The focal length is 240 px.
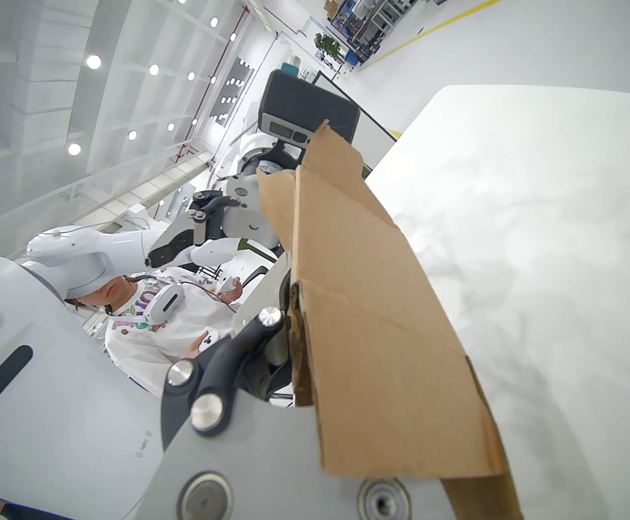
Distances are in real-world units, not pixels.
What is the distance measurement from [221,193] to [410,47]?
2.879 meters

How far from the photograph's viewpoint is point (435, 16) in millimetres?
2008

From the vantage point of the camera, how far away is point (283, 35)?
13.967 feet

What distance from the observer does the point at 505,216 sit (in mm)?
247

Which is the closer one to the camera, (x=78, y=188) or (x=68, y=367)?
(x=68, y=367)

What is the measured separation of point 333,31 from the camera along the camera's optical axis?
3030 mm

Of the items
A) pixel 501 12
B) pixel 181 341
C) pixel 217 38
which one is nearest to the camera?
pixel 181 341

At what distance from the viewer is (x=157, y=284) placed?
815 mm

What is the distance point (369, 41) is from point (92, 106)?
14.629 feet

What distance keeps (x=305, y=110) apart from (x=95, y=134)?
5.596 meters

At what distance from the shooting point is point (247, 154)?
0.251 metres

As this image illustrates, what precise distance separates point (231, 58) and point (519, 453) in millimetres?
6618

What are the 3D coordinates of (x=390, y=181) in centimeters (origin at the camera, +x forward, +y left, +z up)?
(49.4, -16.4, 13.1)

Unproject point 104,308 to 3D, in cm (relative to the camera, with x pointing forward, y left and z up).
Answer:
(74.2, 69.9, -21.9)

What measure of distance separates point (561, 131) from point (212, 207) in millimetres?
362

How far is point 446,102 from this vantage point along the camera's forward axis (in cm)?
44.7

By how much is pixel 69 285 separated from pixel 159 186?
6.001m

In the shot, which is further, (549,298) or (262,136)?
(262,136)

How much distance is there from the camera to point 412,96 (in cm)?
170.6

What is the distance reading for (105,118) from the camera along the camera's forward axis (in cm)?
383.8

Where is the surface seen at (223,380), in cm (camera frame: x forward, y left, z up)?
(6.1, 2.4, -3.7)

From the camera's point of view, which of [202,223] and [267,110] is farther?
[202,223]

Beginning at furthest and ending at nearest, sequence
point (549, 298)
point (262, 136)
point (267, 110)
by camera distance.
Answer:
point (262, 136) → point (549, 298) → point (267, 110)
